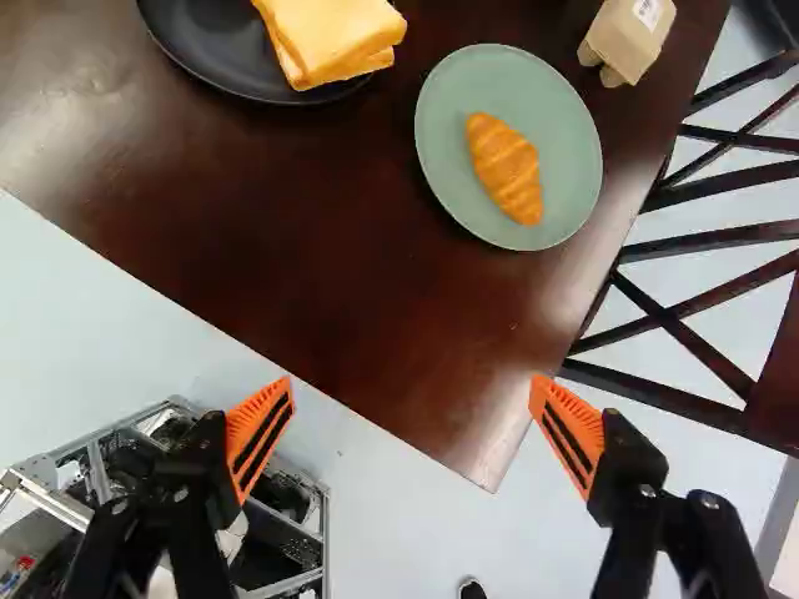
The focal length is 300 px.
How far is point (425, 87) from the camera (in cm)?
32.6
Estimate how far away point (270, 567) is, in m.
0.622
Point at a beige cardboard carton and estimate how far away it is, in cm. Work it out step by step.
Pixel: (628, 31)
Opposite edges: (594, 19), (658, 54)
Span in pixels = √((658 − 594)² + (54 − 19)²) = 73 px
Actual span ≈ 9.3 cm
Depth = focal length × actual span / span in pixels = 300 × 9.3 / 73 = 38.2 cm
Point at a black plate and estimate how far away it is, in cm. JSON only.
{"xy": [217, 38], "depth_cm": 28.5}
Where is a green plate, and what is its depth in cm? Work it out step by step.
Pixel: (497, 80)
Opposite edges: (432, 70), (584, 222)
Span in pixels = √((584 − 432)² + (222 − 70)²) = 215 px
Actual span ≈ 25.4 cm
Depth = focal length × actual span / span in pixels = 300 × 25.4 / 215 = 35.4 cm
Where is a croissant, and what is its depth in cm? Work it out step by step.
Pixel: (503, 156)
Opposite edges: (496, 119), (519, 223)
Span in pixels = √((519 − 496)² + (223 − 119)²) = 107 px
Actual span ≈ 11.6 cm
Depth = focal length × actual span / span in pixels = 300 × 11.6 / 107 = 32.5 cm
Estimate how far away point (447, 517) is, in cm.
109.0
